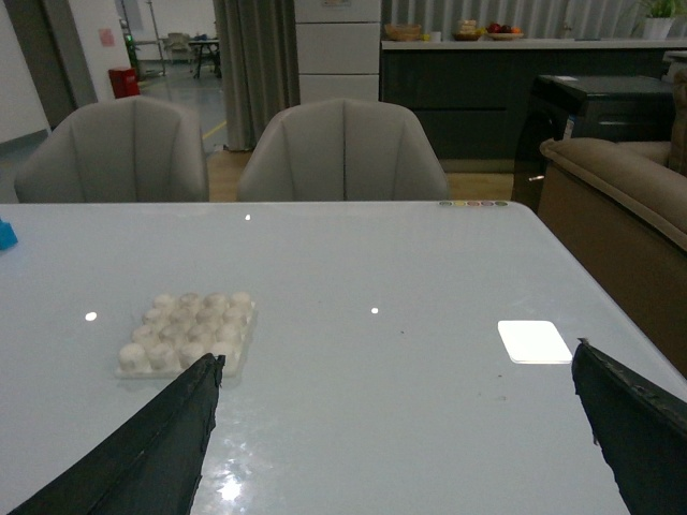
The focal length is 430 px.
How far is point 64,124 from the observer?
1073mm

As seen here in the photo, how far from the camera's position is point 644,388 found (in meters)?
0.080

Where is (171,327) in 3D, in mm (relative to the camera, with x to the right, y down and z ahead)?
(-213, 80, 525)

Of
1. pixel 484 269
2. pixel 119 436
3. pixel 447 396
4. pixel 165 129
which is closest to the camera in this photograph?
pixel 119 436

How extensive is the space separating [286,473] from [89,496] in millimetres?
336

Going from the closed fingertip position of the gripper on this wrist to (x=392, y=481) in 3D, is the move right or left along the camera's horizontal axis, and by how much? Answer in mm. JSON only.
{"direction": "right", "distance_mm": 33}

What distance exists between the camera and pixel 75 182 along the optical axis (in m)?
1.083

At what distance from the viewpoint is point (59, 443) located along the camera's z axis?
15.37 inches

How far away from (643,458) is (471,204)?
82.6 centimetres

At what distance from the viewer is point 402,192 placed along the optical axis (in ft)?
3.294

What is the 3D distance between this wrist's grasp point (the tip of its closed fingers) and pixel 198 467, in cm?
4.5

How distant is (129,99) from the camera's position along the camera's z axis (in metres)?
1.087

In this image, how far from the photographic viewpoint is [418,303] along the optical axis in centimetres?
57.9

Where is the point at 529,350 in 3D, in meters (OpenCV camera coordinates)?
(0.215, 0.101, 0.493)

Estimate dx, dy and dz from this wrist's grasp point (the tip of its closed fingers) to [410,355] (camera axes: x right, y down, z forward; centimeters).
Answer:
(6.8, 8.4, 38.8)

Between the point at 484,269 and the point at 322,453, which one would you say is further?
the point at 484,269

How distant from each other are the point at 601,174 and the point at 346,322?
1185mm

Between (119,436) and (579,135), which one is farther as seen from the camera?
(579,135)

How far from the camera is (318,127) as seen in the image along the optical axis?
100.3 centimetres

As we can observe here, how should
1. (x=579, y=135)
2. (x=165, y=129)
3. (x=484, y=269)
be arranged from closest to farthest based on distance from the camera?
(x=484, y=269), (x=165, y=129), (x=579, y=135)

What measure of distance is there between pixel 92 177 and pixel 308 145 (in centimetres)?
57.0

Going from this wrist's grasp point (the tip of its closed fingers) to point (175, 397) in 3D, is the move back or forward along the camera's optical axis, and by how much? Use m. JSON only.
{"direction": "back", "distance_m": 0.018}

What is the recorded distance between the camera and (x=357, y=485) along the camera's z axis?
354 mm

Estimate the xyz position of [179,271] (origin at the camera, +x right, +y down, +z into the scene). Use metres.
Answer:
(-0.250, 0.014, 0.650)

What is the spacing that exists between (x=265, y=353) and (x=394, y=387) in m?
0.152

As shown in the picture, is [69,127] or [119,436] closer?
[119,436]

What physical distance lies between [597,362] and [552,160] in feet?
5.675
